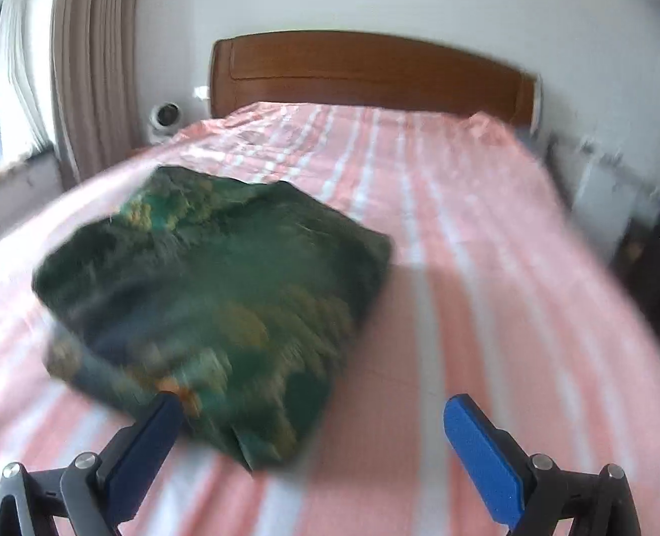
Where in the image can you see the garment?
(218,292)

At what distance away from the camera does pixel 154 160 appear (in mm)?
758

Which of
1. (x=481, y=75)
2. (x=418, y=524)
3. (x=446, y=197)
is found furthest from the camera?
(x=481, y=75)

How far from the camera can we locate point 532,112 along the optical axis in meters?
1.302

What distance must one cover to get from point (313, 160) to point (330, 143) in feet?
0.639

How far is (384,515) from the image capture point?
0.163m

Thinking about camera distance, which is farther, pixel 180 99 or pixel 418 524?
pixel 180 99

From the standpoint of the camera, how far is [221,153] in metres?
0.793

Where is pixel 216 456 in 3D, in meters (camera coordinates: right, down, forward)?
(-0.085, 0.140, 0.190)

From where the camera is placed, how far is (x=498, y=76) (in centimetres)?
126.6

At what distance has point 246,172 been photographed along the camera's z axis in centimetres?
66.9

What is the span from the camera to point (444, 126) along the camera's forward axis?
117.8cm

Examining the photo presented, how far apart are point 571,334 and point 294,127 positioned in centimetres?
100.8

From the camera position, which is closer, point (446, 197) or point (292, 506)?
point (292, 506)

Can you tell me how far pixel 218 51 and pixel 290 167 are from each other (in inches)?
53.37

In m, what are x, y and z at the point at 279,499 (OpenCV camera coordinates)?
(-0.033, 0.160, 0.170)

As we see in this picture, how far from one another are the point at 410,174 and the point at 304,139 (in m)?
0.374

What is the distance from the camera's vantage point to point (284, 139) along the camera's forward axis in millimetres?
912
